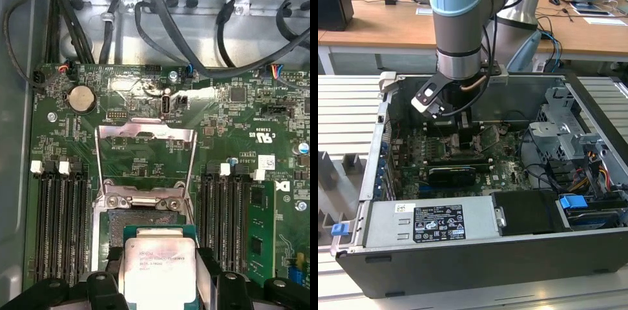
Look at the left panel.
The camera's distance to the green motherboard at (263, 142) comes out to 20.2 centimetres.
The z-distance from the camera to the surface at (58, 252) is 19.0 centimetres.
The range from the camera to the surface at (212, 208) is 19.4 centimetres.
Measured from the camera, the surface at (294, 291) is 10.1 centimetres away.
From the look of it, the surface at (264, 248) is 17.0 centimetres from the camera.
